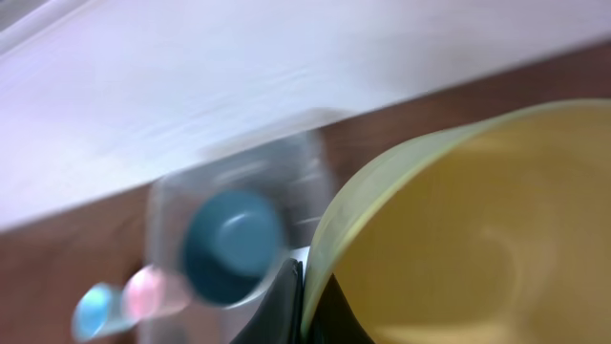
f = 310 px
1. How far does point (239, 67) lie from the point of view of this shot in centimeters? Leave out the unit.
39.6
2. Is point (452, 30) at a shallower depth than point (125, 124)?
yes
3. Range to point (226, 199) in centimeters? Leave out the unit.
47.8
4. How far off is point (74, 88) from whoever took this picture in centimeters? Leave out the unit.
38.7
